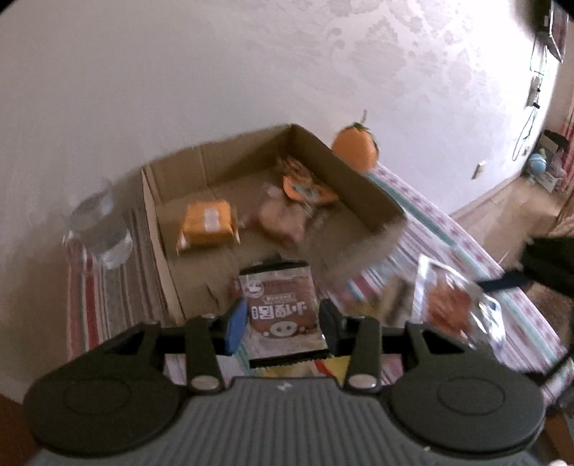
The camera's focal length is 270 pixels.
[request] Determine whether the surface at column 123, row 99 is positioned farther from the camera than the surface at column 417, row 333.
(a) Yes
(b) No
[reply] a
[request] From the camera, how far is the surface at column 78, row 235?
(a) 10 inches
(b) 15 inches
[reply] a
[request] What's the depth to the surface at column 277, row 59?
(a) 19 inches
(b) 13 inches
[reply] b
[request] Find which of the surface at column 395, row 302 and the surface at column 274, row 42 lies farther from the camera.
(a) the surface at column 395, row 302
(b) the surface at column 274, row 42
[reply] b
